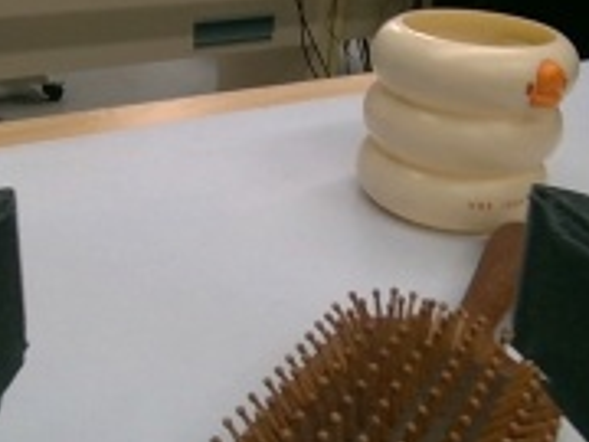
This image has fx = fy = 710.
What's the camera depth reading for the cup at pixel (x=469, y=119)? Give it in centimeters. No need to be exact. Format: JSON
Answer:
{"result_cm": 36}
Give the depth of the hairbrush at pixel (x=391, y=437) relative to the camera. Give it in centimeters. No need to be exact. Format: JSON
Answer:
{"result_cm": 21}
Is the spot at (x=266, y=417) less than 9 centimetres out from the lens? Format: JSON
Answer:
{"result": false}
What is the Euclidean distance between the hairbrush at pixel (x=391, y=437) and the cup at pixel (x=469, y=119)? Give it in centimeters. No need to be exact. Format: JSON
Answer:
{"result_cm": 19}
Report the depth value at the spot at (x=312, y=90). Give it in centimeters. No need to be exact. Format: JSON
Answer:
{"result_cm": 64}
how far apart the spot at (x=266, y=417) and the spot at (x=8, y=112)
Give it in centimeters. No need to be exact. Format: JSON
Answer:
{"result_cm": 204}
